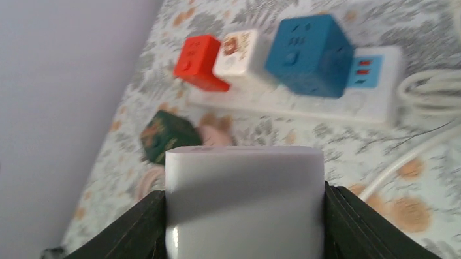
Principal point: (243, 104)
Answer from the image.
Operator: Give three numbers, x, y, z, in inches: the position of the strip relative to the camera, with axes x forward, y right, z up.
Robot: (11.0, 3.4, -0.2)
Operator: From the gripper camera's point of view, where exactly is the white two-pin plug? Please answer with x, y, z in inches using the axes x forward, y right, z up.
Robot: (3.3, 0.0, -1.1)
